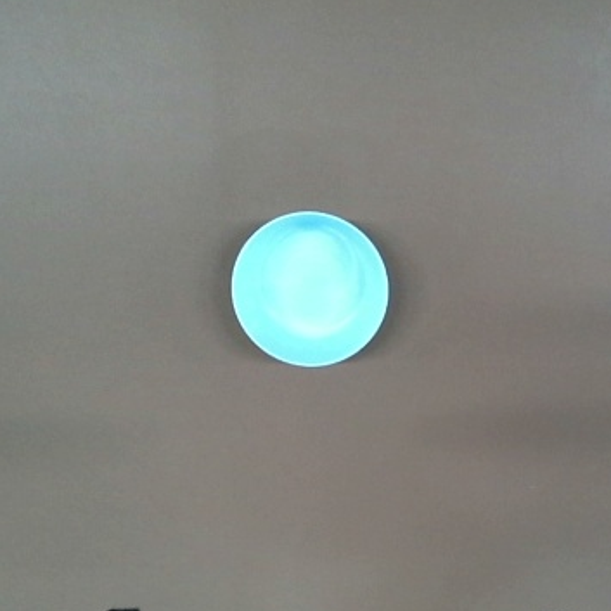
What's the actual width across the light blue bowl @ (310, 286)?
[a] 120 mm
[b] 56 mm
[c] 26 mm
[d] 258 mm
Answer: a
